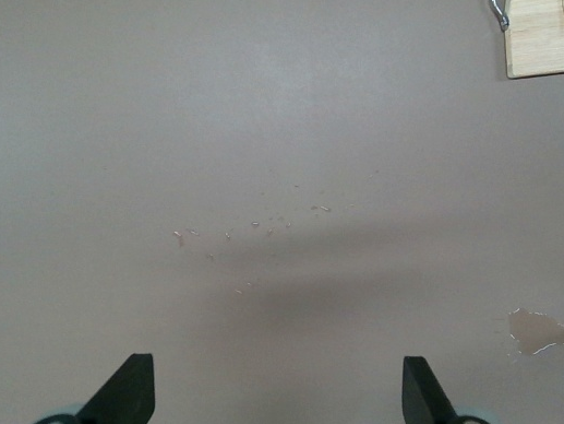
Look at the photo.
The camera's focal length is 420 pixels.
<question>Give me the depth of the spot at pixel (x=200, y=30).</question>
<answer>The spot at pixel (x=200, y=30) sits about 0.544 meters away.</answer>
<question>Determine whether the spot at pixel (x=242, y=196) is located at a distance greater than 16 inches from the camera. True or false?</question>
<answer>true</answer>
